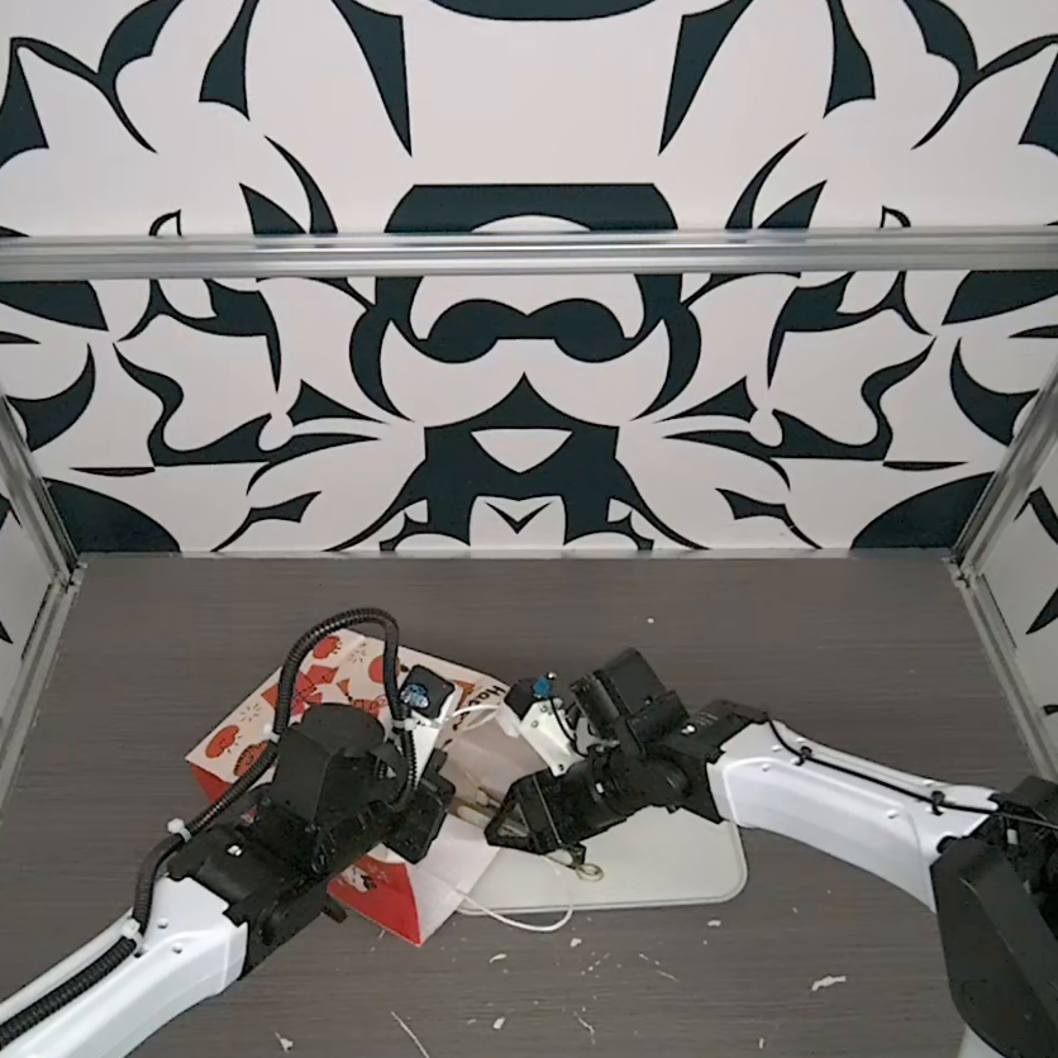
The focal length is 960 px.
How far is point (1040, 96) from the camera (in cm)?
86.0
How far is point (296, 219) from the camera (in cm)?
94.6
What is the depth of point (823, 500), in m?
1.211
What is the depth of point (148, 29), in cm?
81.3
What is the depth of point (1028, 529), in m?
1.160
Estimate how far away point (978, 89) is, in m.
0.851
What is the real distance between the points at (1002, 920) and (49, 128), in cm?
98.0
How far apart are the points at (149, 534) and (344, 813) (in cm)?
73.8
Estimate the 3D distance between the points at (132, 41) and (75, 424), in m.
0.433
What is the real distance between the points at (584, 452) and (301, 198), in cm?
42.5
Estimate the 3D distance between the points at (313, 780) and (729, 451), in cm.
77.9
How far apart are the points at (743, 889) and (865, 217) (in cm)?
67.2
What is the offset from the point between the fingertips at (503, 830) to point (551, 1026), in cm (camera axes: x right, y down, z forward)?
4.3, 17.3, -1.8
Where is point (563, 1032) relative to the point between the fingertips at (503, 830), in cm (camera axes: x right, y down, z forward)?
5.4, 17.7, -1.8
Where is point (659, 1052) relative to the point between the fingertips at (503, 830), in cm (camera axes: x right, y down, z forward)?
13.8, 18.9, -3.2
